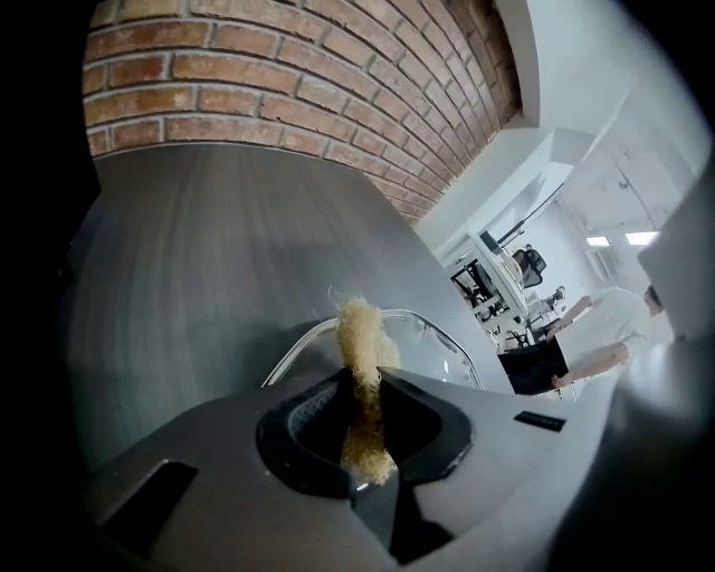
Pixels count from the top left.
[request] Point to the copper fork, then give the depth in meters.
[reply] This photo doesn't show any copper fork.
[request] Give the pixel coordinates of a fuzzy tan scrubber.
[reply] column 359, row 335
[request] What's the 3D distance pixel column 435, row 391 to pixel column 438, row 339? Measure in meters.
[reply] About 0.174 m.
